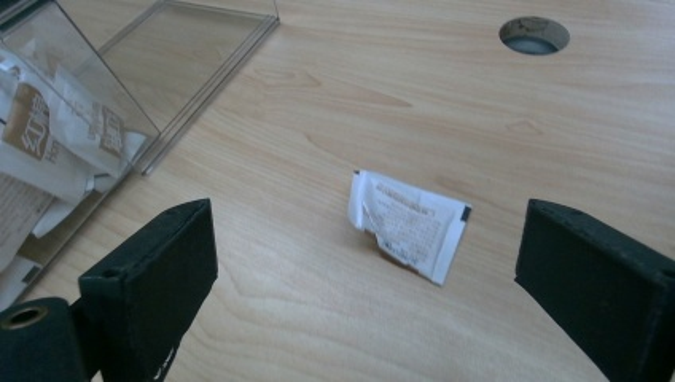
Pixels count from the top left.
the depth at the spot at <486, 250>?
Answer:
17.9 cm
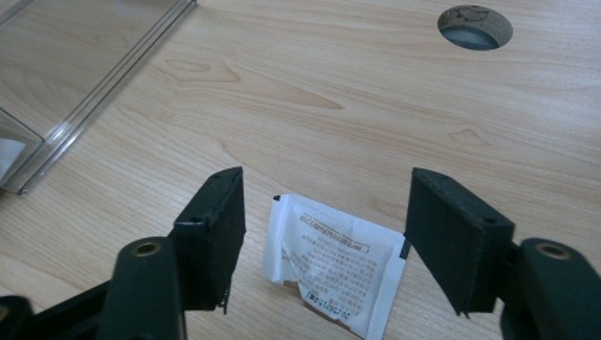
the depth at the spot at <330, 61>?
Answer:
20.8 cm
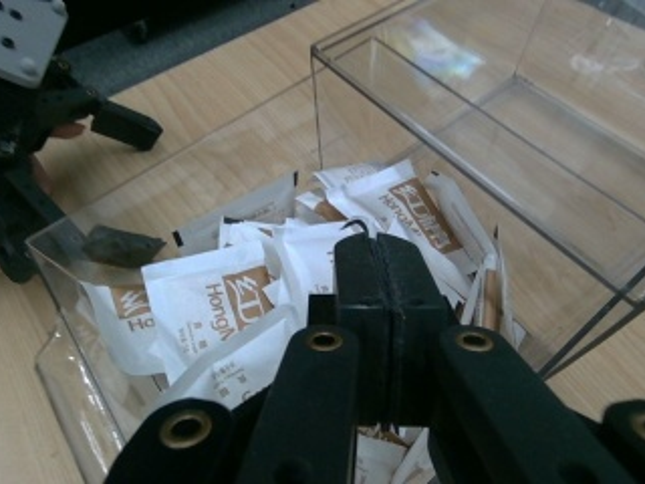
the depth at the spot at <633, 23>?
Answer:
24.5 cm
